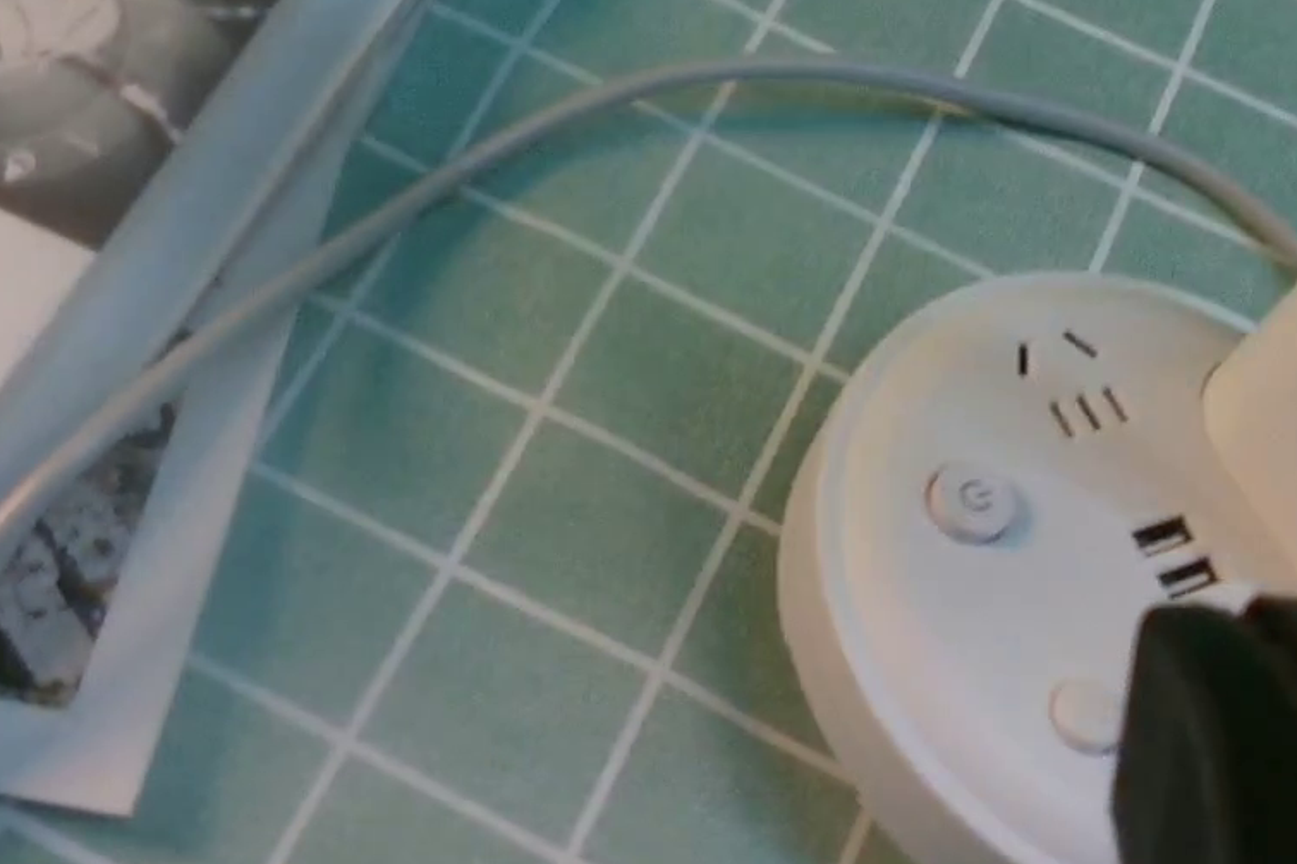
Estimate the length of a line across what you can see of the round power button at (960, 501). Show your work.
Physical size ~ 1.8 cm
Edge pixels: (927, 490), (1016, 521)
Apparent size = sqrt((1016 - 927)**2 + (521 - 490)**2) = 94 px
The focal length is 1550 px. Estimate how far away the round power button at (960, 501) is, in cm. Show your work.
Distance = focal length * physical size / apparent size = 1550 * 1.8 / 94 = 29.7 cm
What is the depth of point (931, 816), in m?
0.279
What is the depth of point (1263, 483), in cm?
29.7
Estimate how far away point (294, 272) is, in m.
0.329
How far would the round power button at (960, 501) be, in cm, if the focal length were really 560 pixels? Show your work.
Distance = focal length * physical size / apparent size = 560 * 1.8 / 94 = 10.7 cm
